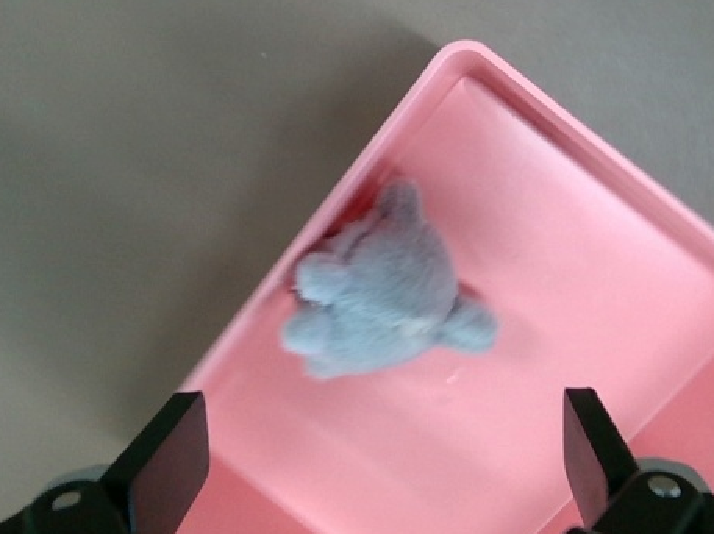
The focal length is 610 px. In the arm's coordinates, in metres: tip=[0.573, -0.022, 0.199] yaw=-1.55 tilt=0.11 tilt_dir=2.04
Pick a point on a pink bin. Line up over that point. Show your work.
Pink bin: at (594, 320)
Spot straight below the gripper: (431, 249)
Gap right in the image: about 0.092 m
Gap up in the image: about -0.055 m
Image right, in the arm's axes = (cos(yaw), sin(yaw)) = (cos(-1.55), sin(-1.55)) = (0.021, -1.000)
Image up, in the arm's axes = (-sin(yaw), cos(yaw)) = (1.000, 0.021)
Move = gap right * image right + gap up * image up = 0.092 * (0.021, -1.000) + (-0.055) * (1.000, 0.021) = (-0.053, -0.093) m
Target = tip + move = (0.573, -0.022) + (-0.053, -0.093) = (0.520, -0.115) m
Length of the move = sqrt((-0.053)^2 + (-0.093)^2) = 0.107 m
Lined up already (within 0.02 m)? 0.107 >= 0.02, so no
